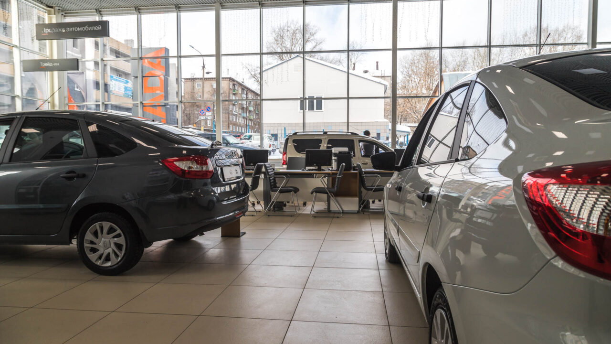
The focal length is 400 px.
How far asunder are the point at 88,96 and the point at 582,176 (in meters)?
15.5

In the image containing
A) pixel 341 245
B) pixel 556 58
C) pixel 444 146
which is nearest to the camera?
pixel 556 58

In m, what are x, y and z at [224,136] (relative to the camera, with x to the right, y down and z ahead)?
(-2.67, -1.15, 13.02)

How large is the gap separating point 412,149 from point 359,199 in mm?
4761

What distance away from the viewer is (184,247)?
4.45m

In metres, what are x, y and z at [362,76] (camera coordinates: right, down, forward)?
(1.75, -2.94, 12.26)

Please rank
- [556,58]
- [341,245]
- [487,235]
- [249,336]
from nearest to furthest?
1. [487,235]
2. [556,58]
3. [249,336]
4. [341,245]

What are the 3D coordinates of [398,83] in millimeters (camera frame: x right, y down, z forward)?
(2853, -2707, 12125)

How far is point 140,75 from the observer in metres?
13.4

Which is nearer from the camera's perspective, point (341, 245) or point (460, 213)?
point (460, 213)

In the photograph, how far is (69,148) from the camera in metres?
3.43

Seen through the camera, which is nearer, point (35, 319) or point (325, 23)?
point (35, 319)

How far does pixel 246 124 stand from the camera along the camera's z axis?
13.0 m

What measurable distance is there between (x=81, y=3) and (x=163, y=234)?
1309cm

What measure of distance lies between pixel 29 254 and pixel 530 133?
4.78 meters

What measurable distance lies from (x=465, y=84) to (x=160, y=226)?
2.52 meters

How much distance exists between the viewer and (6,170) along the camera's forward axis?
3459 millimetres

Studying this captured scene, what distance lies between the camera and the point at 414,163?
7.49 feet

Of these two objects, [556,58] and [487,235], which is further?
[556,58]

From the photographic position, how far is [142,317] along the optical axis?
8.21ft

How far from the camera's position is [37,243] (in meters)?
3.40

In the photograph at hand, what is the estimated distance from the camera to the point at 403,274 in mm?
3355

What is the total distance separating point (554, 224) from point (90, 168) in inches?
133
